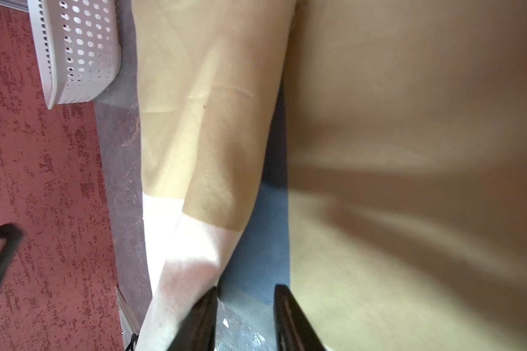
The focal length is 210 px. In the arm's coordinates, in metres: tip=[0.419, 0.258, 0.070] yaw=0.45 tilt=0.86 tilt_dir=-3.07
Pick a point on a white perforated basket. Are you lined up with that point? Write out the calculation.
White perforated basket: at (74, 26)
Spot straight below the gripper: (309, 254)
Gap right in the image ≈ -0.317 m
Gap up in the image ≈ 0.208 m
Image right, in the arm's axes = (cos(yaw), sin(yaw)) = (cos(0.45), sin(0.45)) = (0.900, 0.435)
Image up, in the arm's axes = (-sin(yaw), cos(yaw)) = (-0.435, 0.900)
Move = gap right · image right + gap up · image up = -0.317 · (0.900, 0.435) + 0.208 · (-0.435, 0.900) = (-0.376, 0.049) m
Goal = tip + move = (0.419, 0.258) + (-0.376, 0.049) = (0.043, 0.307) m
Length of the move = √((-0.376)² + 0.049²) = 0.379 m
Lined up (within 0.02 m)? 0.379 ≥ 0.02, so no
